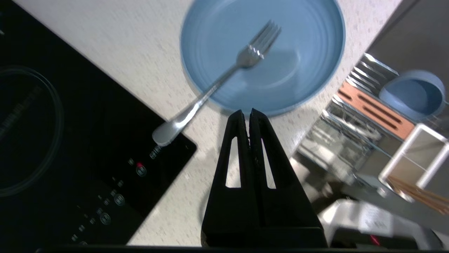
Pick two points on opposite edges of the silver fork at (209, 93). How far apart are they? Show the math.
Physical size ≈ 21.3 cm
Opposite edges: (157, 144), (279, 27)
Apparent size = √((279 − 157)² + (144 − 27)²) = 169 px
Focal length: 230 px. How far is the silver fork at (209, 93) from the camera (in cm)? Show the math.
Depth = focal length × physical size ÷ apparent size = 230 × 21.3 ÷ 169 = 29.0 cm
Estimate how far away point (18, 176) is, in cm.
31.5
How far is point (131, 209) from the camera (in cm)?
28.8
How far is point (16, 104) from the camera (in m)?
0.330
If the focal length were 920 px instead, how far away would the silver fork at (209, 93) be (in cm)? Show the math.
Depth = focal length × physical size ÷ apparent size = 920 × 21.3 ÷ 169 = 116.0 cm
